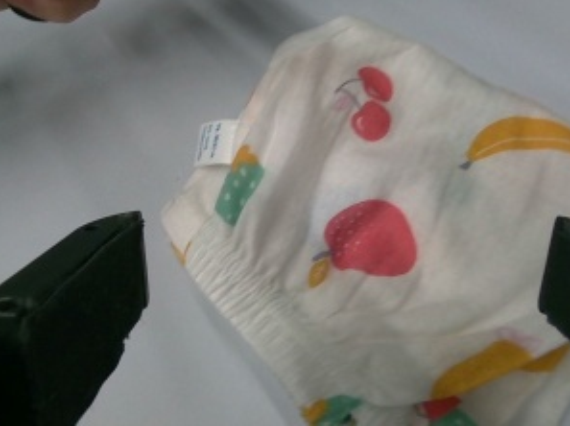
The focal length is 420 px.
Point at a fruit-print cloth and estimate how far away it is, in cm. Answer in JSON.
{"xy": [361, 240], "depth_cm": 14.6}
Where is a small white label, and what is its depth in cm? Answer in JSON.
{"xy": [217, 133], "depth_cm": 18.7}
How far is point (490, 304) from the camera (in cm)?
13.2
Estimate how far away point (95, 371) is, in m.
0.07
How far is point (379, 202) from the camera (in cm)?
15.0
